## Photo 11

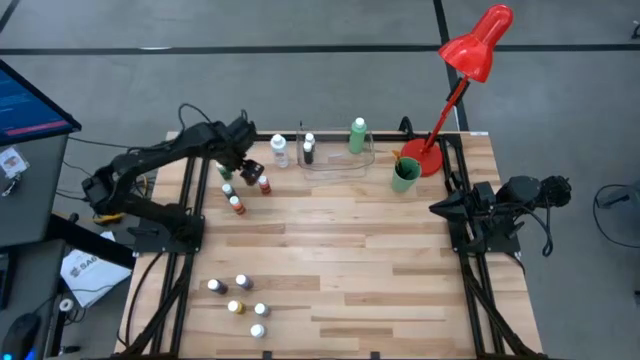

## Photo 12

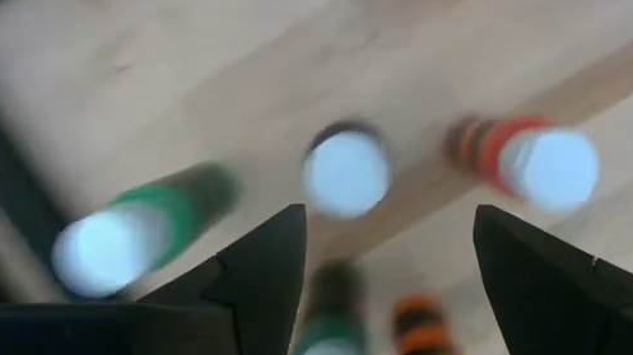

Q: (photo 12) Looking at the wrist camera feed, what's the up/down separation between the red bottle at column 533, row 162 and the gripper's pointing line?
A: 0.7 cm up
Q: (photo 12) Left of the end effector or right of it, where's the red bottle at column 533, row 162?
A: right
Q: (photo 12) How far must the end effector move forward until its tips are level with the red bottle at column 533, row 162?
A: about 2.6 cm
